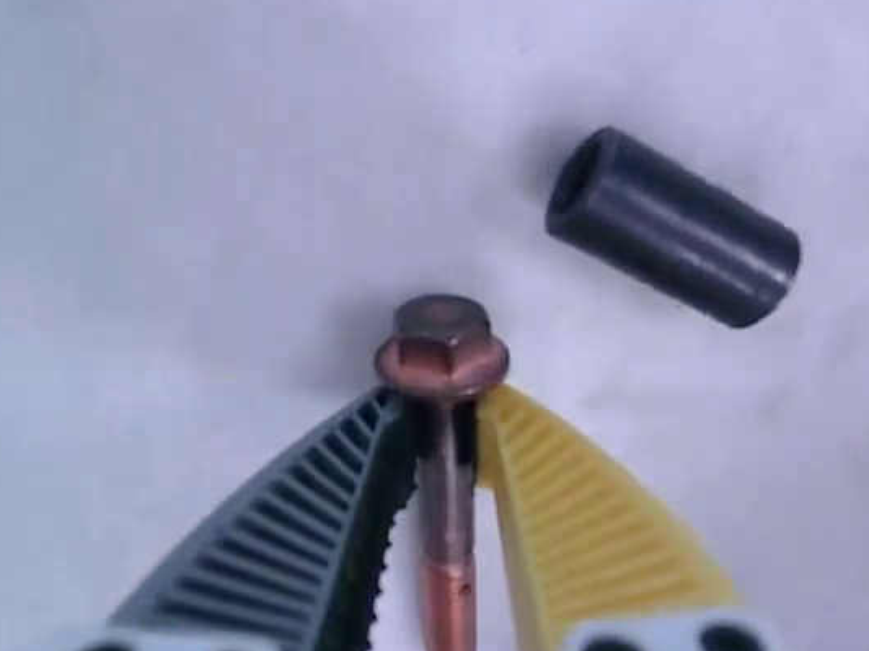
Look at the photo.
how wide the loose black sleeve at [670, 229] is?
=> It measures about 1.8 cm.
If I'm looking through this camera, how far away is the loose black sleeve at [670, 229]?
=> The camera is 11.1 cm from the loose black sleeve at [670, 229].
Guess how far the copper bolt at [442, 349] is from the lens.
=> That's 11.1 cm.
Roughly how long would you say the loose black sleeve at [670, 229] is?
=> Estimated 4.0 cm.
